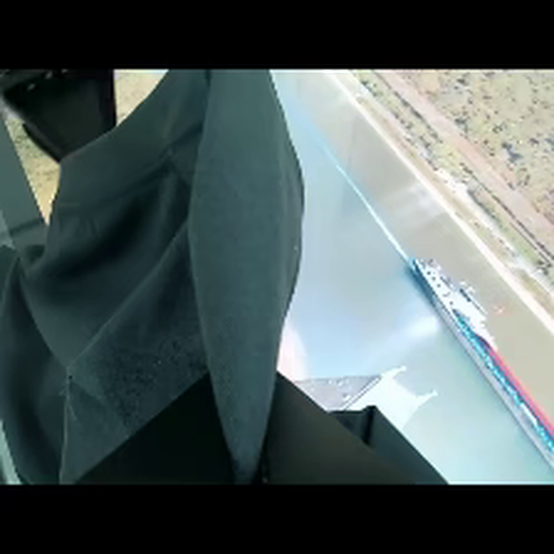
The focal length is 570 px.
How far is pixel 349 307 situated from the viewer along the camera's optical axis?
507mm

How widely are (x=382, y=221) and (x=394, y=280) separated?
7.2 centimetres

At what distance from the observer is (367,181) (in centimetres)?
59.2

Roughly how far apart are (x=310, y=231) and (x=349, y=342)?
12.9cm

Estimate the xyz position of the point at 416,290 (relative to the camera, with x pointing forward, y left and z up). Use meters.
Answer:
(0.518, -0.161, 0.016)

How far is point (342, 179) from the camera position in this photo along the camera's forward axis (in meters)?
0.594

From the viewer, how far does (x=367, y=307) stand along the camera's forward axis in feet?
1.663

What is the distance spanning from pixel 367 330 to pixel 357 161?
210 mm

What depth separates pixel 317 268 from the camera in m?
0.533

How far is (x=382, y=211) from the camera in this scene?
569 millimetres

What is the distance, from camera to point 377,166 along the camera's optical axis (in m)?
0.603

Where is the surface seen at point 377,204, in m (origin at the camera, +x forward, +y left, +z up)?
(0.575, -0.139, 0.105)

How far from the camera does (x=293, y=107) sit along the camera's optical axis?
66.3 centimetres

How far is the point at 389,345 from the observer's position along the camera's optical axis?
488 millimetres

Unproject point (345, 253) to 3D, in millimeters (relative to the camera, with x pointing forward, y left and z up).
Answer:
(541, -100, 52)
